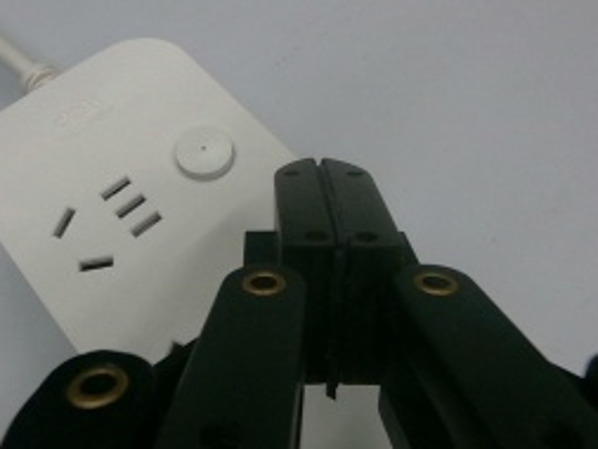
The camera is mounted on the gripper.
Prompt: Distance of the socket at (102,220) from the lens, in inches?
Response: 4.7 inches

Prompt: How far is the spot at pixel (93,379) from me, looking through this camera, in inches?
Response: 2.4 inches

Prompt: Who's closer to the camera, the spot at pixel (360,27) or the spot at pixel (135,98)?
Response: the spot at pixel (135,98)

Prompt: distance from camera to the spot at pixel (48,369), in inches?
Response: 5.3 inches

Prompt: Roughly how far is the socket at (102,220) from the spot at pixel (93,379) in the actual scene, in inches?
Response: 2.5 inches

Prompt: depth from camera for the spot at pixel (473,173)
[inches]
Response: 6.4 inches

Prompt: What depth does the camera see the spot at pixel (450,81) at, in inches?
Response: 7.1 inches

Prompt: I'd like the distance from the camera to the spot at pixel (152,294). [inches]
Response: 4.4 inches

